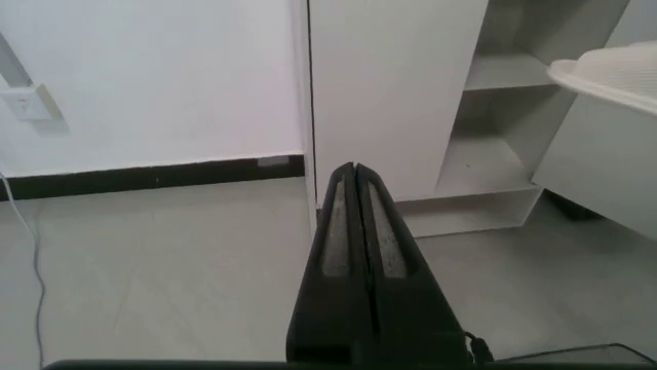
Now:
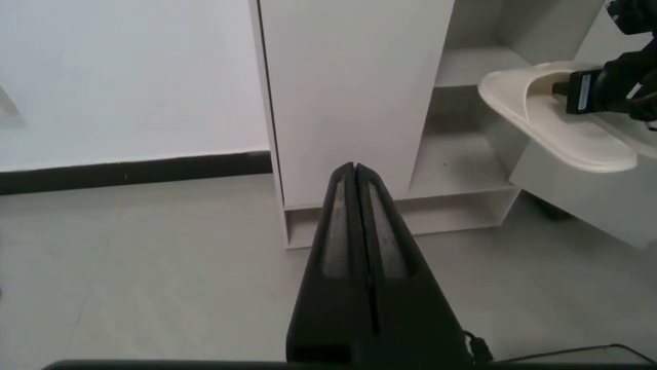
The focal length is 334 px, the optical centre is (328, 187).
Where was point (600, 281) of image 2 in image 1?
[623, 280]
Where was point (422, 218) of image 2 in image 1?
[445, 218]
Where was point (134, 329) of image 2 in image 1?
[172, 324]
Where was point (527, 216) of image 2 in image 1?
[548, 217]
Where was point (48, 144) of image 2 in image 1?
[87, 148]
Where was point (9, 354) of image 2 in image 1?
[56, 346]
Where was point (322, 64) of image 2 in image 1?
[362, 68]
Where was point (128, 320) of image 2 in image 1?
[166, 316]
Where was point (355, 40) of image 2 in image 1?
[393, 46]
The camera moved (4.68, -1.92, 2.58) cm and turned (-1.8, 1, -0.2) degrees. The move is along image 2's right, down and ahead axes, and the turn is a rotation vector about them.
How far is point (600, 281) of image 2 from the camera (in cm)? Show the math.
Same point in image 1: (623, 280)
Lens distortion: too large to triangulate
Depth ≈ 69.0 cm
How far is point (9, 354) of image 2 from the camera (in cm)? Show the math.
Same point in image 1: (56, 346)
Lens distortion: small
Without the rotation = (56, 346) rotated by (1.8, -1, 0.2) degrees = (50, 335)
Parallax in x = 50 - 9 = 41 px
Pixels from centre = 50 - 328 = -278 px
Depth = (focal length × move right - pixels from centre × move ahead) / parallax = (334 × 4.68 - (-278) × 2.58) / 41 = (1563.12 - (-717.24)) / 41 = 2280.36 / 41 = 55.6 cm
